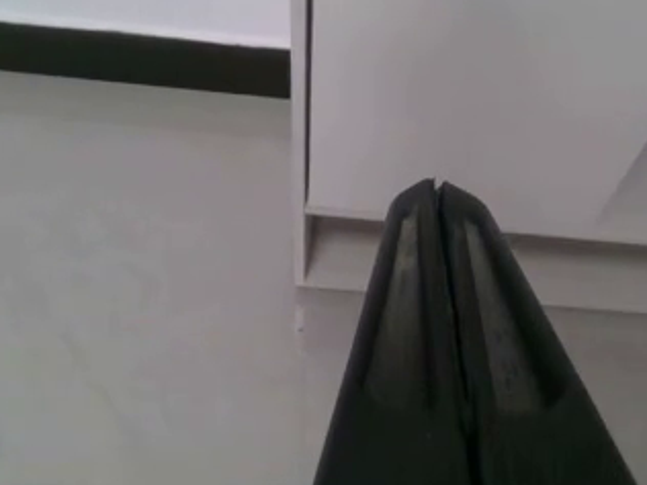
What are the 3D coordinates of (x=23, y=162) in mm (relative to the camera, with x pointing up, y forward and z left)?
(78, 667, 286)

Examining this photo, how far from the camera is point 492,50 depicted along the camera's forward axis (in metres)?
0.37

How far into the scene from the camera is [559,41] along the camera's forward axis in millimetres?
361

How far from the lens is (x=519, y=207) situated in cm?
48.7

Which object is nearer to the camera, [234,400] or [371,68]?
[371,68]

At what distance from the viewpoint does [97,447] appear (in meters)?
0.54

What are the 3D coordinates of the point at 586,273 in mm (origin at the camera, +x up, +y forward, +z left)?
(-29, 621, -250)

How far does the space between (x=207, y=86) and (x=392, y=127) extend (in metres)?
0.34

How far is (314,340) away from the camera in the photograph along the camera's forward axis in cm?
59.2

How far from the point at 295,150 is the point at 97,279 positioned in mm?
258

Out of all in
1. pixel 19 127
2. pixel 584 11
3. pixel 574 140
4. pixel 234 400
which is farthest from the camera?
pixel 19 127

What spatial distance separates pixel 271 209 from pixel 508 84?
1.038 ft

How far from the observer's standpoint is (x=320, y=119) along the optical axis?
1.393 ft

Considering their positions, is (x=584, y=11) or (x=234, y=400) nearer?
(x=584, y=11)

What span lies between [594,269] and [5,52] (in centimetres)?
62.4

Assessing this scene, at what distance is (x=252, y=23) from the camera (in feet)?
2.15

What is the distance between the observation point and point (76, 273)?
61.2 centimetres

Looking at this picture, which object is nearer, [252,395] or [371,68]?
[371,68]

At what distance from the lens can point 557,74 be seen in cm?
38.0

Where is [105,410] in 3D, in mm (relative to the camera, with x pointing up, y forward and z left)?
(-133, 552, 173)

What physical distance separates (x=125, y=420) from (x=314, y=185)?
0.805 ft

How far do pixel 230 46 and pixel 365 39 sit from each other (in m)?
0.33

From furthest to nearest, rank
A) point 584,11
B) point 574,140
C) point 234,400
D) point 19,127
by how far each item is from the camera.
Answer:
point 19,127 → point 234,400 → point 574,140 → point 584,11
